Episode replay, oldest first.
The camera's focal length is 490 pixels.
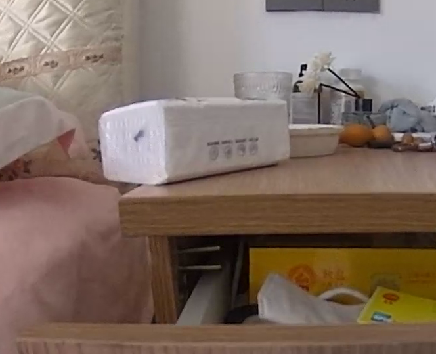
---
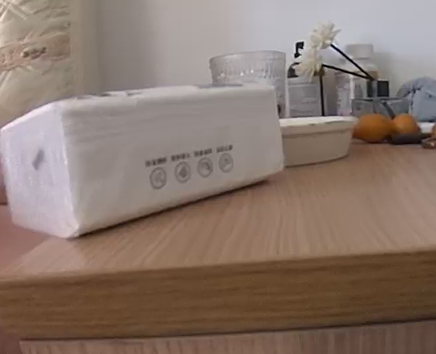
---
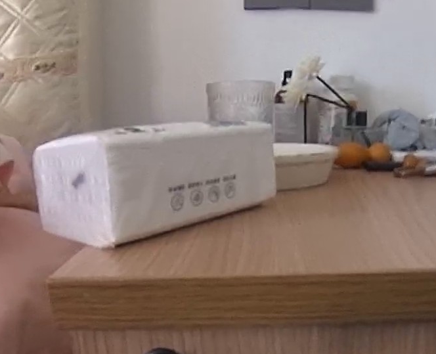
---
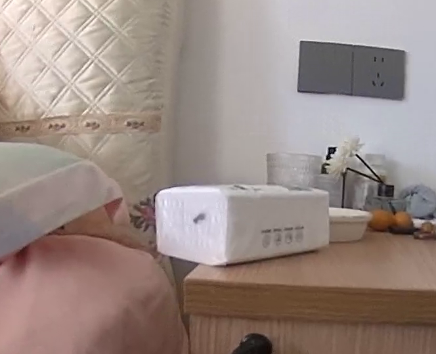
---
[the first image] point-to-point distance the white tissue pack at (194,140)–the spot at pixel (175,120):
0.02 metres.
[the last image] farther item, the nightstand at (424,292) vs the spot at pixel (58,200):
The spot at pixel (58,200).
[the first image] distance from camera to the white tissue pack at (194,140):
0.35 metres.
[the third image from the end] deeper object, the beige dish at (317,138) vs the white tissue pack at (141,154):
The beige dish.
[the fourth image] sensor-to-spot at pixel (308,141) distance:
0.76 metres.
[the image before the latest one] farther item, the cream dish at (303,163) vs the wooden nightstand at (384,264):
The cream dish.
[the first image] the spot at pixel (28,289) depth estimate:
0.32 metres.
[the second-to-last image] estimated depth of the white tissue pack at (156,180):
0.26 metres.
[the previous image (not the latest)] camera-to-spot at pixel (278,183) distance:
0.38 metres.
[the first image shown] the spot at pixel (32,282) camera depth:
0.34 metres.
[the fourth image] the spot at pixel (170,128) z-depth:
0.71 metres.
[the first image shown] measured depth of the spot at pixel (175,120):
0.34 metres.
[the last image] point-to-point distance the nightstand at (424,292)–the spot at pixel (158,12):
0.54 metres.
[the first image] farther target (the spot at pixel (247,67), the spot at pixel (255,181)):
The spot at pixel (247,67).
